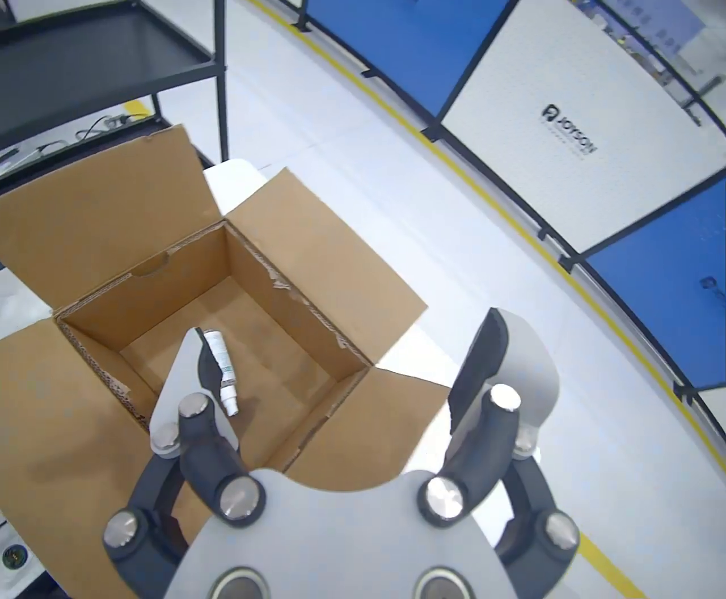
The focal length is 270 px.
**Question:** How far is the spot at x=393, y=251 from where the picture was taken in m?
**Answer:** Roughly 1.501 metres

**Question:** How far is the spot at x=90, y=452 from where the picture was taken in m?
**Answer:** Roughly 0.232 metres

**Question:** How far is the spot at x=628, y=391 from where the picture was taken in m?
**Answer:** Roughly 1.708 metres

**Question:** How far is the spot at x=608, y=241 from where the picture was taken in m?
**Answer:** Roughly 1.846 metres

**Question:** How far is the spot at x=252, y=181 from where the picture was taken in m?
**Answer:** Roughly 0.622 metres

